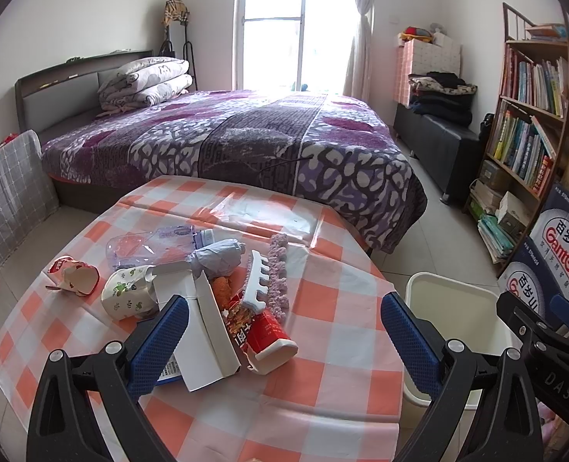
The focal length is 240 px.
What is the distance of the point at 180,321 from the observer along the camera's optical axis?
0.099m

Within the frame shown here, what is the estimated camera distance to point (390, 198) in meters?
0.501

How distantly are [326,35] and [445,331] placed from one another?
2673 mm

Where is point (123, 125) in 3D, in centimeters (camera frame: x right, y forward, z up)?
(-77.6, 87.3, 50.6)

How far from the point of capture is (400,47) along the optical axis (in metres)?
1.553

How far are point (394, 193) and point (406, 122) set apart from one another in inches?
67.05

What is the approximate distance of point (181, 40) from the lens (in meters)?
1.876

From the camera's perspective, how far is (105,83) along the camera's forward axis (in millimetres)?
1149

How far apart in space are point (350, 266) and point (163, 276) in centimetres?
27.5

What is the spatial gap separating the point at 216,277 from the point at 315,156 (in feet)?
1.194

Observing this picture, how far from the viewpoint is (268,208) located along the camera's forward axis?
47.6cm

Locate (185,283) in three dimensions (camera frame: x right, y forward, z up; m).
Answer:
(-0.125, 0.278, -0.066)

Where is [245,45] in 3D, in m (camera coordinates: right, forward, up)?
(-0.439, 2.039, 2.073)

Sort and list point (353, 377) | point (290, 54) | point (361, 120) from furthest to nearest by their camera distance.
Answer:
point (290, 54)
point (361, 120)
point (353, 377)

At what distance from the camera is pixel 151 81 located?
1283mm

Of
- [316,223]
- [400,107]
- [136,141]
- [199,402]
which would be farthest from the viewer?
[400,107]

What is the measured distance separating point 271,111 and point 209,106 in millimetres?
433

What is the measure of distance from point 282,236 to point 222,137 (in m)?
0.373

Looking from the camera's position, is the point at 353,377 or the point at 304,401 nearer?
the point at 304,401

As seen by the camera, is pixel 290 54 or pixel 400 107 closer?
pixel 400 107

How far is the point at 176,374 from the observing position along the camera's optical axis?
0.654 feet

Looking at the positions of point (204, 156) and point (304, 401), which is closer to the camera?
point (304, 401)

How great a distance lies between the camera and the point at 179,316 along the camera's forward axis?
0.098 metres
